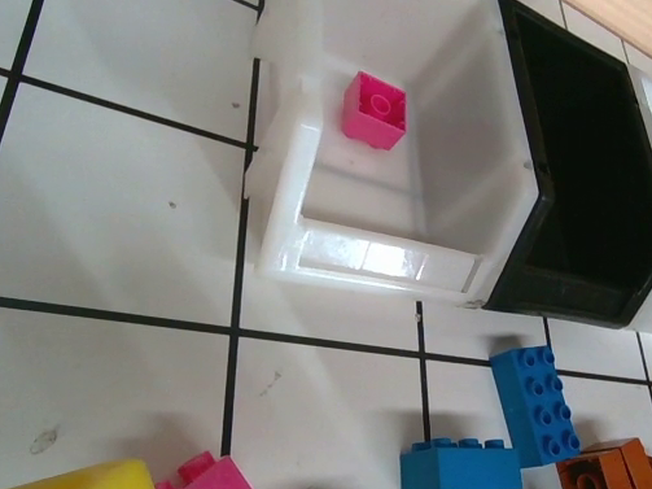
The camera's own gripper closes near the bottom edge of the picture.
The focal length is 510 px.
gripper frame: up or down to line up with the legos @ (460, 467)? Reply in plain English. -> Go down.
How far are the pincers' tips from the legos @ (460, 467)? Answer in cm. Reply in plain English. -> approx 14.0 centimetres
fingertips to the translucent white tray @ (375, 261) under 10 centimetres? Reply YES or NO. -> NO
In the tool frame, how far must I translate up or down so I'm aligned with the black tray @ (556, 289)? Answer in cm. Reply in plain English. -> You'd move 5.2 centimetres down.
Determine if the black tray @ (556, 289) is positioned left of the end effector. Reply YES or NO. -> NO
